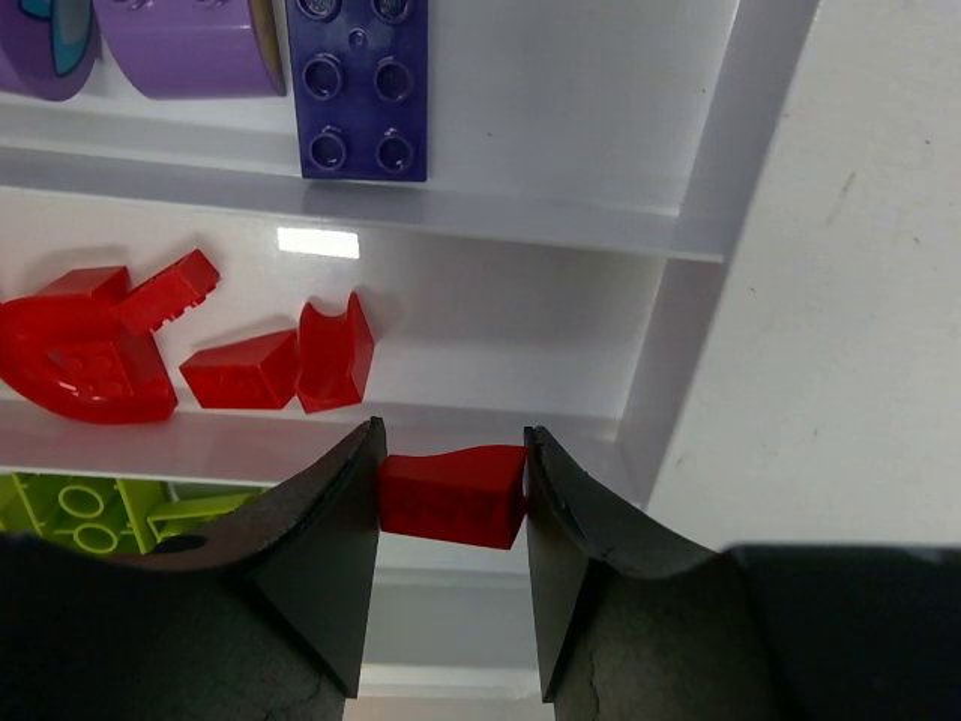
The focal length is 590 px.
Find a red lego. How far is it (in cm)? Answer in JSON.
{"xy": [182, 286], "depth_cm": 15.7}
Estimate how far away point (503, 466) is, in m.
0.13
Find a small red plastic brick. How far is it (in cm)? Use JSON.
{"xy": [461, 496], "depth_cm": 12.4}
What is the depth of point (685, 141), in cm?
15.7
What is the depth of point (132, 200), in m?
0.13
